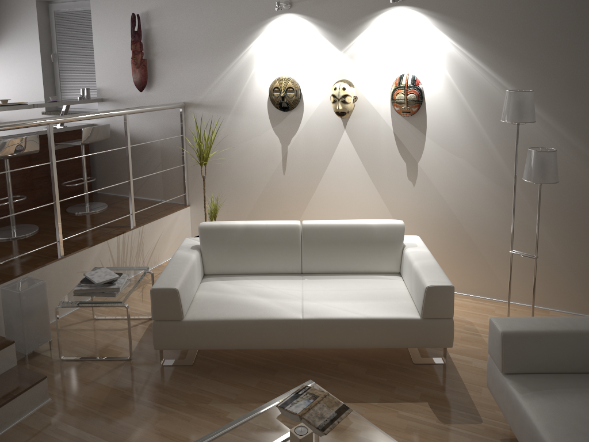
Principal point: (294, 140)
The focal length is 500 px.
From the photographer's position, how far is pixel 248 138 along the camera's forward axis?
472 centimetres

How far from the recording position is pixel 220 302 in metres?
3.12

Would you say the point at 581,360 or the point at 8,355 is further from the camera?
the point at 8,355

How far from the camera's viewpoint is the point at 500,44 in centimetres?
367

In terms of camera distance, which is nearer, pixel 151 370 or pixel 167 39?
pixel 151 370

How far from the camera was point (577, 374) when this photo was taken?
2.36m

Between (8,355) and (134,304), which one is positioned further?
(134,304)

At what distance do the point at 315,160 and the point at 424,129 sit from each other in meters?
1.00

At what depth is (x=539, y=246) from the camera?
3.74 meters

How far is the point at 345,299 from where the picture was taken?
10.3 feet

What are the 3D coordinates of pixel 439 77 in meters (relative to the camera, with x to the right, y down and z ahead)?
(1.12, -0.48, 3.89)

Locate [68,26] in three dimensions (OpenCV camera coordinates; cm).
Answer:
(-257, -129, 573)

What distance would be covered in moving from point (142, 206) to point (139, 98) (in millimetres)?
1116

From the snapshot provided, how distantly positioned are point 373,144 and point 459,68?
919 mm

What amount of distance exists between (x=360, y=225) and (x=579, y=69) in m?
1.86

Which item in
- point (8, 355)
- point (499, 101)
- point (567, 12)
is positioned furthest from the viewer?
point (499, 101)

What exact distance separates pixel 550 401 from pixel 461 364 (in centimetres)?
98

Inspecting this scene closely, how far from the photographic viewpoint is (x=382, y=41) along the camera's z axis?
4.04 m

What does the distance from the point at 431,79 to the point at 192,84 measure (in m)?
2.28

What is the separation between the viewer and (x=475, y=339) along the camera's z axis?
3.38 meters

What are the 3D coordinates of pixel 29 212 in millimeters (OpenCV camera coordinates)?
(-2593, 700, 4920)

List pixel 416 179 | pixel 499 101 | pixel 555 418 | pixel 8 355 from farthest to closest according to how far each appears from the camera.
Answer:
pixel 416 179, pixel 499 101, pixel 8 355, pixel 555 418

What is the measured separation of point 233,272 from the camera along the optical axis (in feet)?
11.6
